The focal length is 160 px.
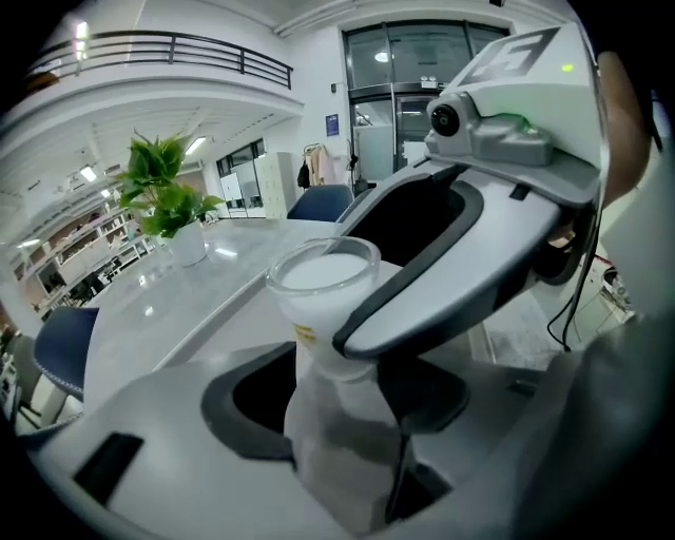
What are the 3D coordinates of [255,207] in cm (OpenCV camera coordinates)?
(-280.2, -203.7, 493.2)

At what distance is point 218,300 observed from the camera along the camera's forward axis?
0.698 feet

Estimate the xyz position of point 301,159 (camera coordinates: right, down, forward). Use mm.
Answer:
(-858, -2523, 3300)

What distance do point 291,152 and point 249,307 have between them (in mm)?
4316

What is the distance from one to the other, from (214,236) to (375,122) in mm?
3693

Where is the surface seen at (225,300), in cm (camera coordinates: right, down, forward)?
(-17.2, 5.2, 21.2)

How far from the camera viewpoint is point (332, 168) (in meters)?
2.978

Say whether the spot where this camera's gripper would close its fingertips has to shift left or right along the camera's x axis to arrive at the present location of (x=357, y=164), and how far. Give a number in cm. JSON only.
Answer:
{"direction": "right", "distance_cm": 41.1}

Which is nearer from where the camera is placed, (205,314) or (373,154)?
(205,314)

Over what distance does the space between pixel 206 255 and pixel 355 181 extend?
329.9 centimetres

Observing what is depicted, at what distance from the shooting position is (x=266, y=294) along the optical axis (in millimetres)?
195

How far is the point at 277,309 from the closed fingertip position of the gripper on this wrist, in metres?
0.099

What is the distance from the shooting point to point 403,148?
2609 mm

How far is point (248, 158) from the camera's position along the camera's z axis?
13.579 ft

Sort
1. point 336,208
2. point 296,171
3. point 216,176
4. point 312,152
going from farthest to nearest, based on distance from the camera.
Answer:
point 216,176 → point 296,171 → point 312,152 → point 336,208

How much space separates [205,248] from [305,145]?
3.865m

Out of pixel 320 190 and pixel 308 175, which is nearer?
pixel 320 190

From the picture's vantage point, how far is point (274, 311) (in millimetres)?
171

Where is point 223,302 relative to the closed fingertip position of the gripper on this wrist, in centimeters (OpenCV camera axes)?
(-18.2, 0.1, 9.9)

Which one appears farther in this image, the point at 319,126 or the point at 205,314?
the point at 319,126

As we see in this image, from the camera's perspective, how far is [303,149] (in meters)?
3.142

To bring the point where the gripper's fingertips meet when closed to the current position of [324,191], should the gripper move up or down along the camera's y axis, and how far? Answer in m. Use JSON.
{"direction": "up", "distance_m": 0.457}

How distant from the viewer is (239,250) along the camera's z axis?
14.41 inches

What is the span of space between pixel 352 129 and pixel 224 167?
16.593 ft

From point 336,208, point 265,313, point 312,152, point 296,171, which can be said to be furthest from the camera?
point 296,171

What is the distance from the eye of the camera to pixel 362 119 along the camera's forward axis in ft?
8.530

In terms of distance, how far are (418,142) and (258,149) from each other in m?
4.303
